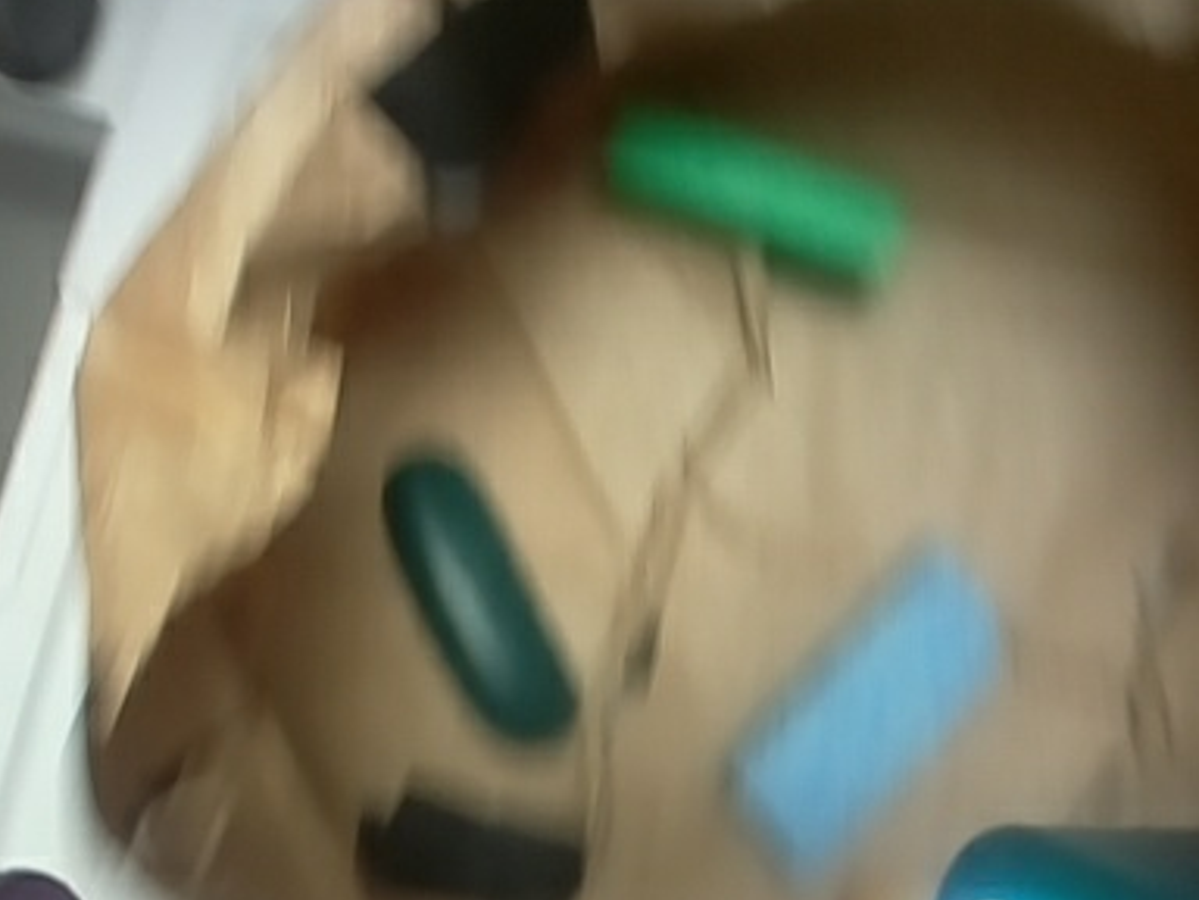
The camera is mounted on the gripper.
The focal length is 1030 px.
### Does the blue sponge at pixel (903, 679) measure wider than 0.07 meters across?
No

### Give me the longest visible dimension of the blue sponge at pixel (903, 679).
0.072 meters

